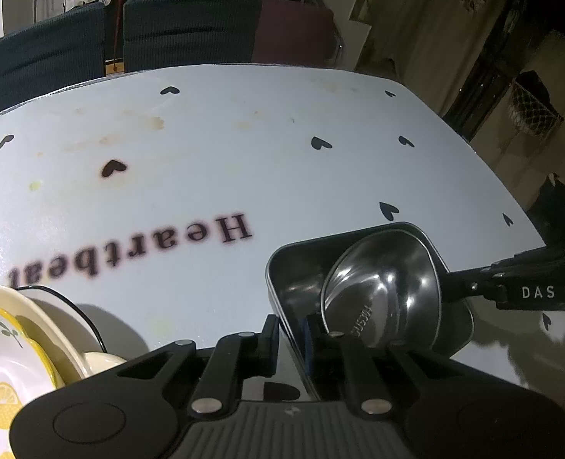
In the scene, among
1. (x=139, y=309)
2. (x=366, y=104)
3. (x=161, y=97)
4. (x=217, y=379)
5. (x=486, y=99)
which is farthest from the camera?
(x=486, y=99)

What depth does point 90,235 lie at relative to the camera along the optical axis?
0.610 ft

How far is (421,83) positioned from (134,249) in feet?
9.36

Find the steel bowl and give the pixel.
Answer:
[381,290]

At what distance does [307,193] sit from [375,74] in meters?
2.58

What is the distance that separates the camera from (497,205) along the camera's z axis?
1.169ft

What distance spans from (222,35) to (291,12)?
3.549 ft

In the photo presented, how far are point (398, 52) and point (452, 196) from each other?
2812mm

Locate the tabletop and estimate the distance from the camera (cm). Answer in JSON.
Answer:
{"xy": [215, 167], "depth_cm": 25.7}

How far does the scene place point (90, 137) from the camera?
9.92 inches

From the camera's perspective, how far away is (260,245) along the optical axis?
214mm

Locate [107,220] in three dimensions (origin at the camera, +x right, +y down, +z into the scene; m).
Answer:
(-0.138, -0.010, 0.197)

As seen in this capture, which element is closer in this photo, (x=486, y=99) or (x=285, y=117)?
(x=285, y=117)

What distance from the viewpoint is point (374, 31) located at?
79.76 inches

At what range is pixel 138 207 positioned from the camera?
21.1 centimetres

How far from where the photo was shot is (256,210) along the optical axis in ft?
0.77

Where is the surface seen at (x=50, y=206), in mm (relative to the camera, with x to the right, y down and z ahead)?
(-203, -26, 191)

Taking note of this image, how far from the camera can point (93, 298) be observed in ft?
0.52

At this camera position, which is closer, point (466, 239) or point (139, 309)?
point (139, 309)
